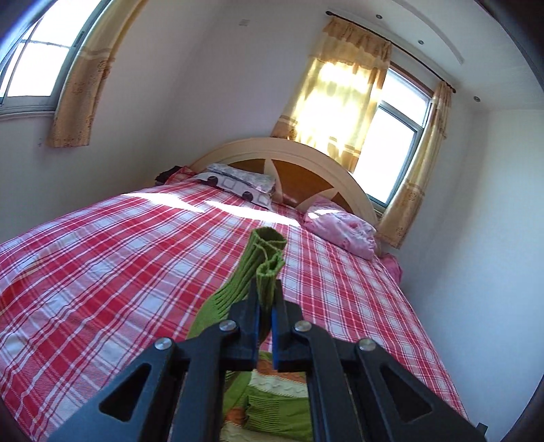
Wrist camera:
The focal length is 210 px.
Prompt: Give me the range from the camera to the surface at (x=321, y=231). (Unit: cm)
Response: It's roughly 137 cm from the lens.

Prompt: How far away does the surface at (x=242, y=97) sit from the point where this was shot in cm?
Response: The depth is 158 cm.

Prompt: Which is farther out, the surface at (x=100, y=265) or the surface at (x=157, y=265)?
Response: The surface at (x=157, y=265), it's more distant.

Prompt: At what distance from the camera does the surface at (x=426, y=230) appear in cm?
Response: The camera is 175 cm from the surface at (x=426, y=230).

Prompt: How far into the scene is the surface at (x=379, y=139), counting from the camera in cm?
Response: Roughly 161 cm.

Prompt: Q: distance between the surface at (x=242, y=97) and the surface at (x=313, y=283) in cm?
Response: roughly 167 cm

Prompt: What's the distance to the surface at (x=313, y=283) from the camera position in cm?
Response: 76 cm.

